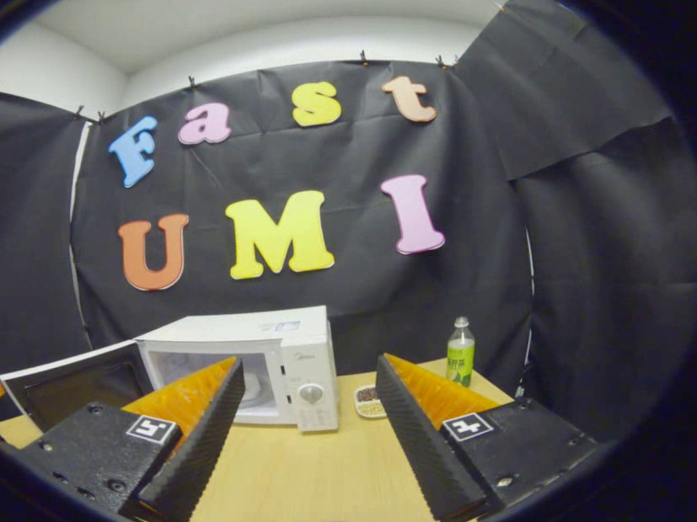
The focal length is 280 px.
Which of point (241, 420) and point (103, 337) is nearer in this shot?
point (241, 420)

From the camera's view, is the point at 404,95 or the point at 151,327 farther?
the point at 404,95

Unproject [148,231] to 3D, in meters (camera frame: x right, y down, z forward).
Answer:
(-0.763, -0.131, 0.831)

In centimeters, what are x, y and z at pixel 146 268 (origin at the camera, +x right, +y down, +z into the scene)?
(-76.7, 4.1, 82.6)

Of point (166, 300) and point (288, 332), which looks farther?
point (166, 300)

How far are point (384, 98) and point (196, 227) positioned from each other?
3.191 feet

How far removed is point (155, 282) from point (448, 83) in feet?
5.289

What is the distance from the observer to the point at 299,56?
1023mm

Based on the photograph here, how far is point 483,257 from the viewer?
3.005 feet

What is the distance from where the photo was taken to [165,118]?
2.744ft

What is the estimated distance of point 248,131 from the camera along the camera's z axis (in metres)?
0.897

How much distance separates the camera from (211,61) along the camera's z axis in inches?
43.84

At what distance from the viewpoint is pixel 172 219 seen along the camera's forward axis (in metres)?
0.848

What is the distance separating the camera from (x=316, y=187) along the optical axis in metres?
0.917

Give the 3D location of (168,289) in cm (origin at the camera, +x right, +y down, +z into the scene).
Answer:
(-66.0, 12.6, 84.2)

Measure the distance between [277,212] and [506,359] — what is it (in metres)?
1.119

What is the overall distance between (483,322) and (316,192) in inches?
32.26

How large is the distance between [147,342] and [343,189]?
80.5cm

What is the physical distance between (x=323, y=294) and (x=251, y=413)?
505 millimetres

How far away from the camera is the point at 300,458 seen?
371mm

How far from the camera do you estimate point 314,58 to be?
3.320ft
